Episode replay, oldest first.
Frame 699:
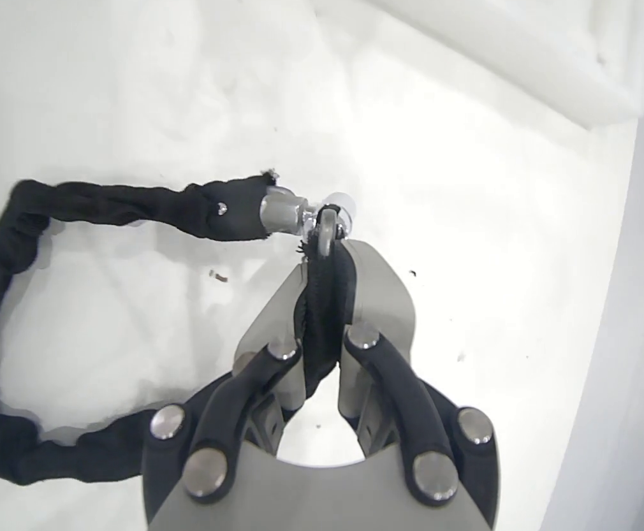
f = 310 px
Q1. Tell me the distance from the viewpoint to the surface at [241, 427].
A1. 6.7 cm

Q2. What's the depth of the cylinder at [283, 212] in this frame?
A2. 11.9 cm

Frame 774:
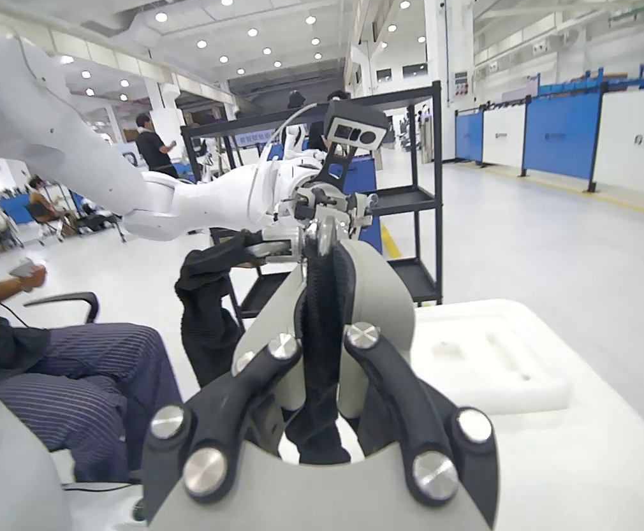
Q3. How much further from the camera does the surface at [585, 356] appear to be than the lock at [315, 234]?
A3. 113.3 cm

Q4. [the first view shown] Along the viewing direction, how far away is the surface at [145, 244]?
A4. 18.0 cm

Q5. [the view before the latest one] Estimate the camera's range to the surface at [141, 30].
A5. 16.4 cm

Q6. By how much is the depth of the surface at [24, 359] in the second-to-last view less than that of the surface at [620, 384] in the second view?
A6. 92.6 cm

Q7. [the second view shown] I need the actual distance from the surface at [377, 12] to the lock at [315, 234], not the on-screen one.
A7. 760.8 cm

